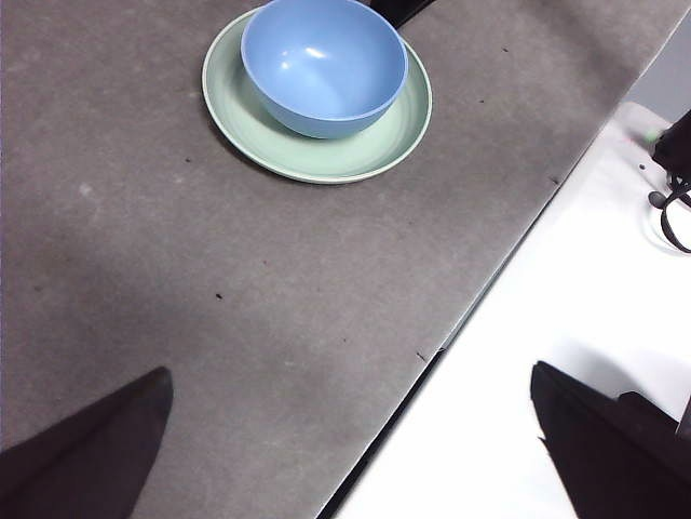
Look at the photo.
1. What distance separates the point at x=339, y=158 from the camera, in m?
0.430 meters.
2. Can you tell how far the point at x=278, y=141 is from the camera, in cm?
42.5 centimeters.
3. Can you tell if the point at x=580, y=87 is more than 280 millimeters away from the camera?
Yes.
